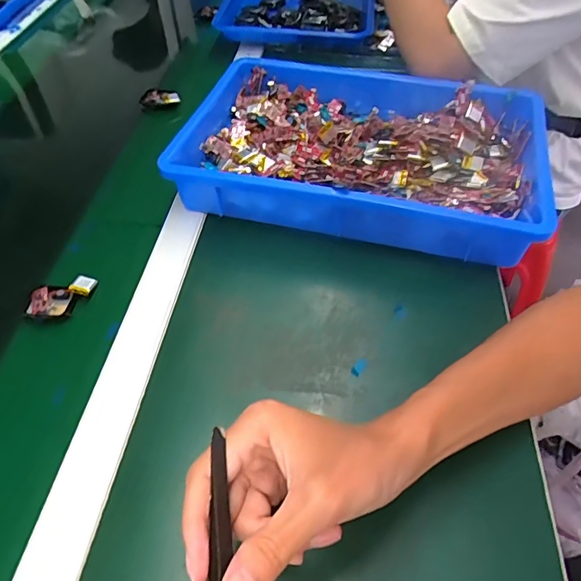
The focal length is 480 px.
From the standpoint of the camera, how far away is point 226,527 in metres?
0.242

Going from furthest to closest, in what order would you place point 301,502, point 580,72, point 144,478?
point 580,72, point 144,478, point 301,502

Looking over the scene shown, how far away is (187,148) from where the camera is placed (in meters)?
0.520

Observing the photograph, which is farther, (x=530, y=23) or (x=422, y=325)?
(x=530, y=23)

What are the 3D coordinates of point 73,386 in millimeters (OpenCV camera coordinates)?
(-173, 76, 383)

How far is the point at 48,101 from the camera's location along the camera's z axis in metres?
2.098

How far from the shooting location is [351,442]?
0.884 feet

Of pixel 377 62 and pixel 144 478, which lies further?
pixel 377 62

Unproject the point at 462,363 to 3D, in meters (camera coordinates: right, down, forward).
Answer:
(0.118, 0.050, 0.330)

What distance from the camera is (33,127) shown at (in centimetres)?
223.3

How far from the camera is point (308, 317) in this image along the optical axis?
16.73 inches

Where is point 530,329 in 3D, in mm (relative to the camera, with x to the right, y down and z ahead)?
(166, 27, 333)

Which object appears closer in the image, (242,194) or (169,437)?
(169,437)

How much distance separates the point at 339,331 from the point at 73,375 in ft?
0.729

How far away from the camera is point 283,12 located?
0.794 meters

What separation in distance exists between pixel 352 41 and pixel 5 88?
1.913 metres

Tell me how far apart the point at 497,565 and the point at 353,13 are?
29.39 inches

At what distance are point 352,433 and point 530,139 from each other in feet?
1.302

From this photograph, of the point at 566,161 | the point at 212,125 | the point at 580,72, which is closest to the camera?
the point at 212,125

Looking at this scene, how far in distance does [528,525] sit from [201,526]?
27.5cm

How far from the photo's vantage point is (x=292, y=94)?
1.987ft

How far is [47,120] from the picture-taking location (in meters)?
2.196

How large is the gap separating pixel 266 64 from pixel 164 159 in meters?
0.220
